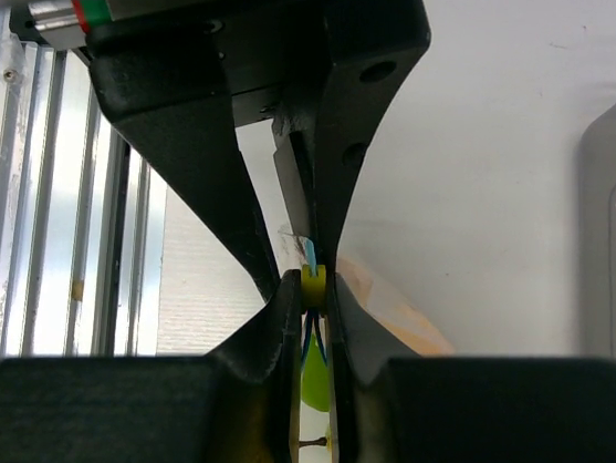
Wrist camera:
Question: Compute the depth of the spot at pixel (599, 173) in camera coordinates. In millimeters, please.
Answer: 343

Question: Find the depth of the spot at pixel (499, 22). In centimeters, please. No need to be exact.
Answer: 35

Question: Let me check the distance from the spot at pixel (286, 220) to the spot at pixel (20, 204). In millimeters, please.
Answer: 194

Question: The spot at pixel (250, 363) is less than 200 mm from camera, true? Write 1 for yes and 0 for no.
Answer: 1

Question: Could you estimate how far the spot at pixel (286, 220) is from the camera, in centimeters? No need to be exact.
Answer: 33

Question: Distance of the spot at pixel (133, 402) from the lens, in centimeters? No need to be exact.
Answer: 3

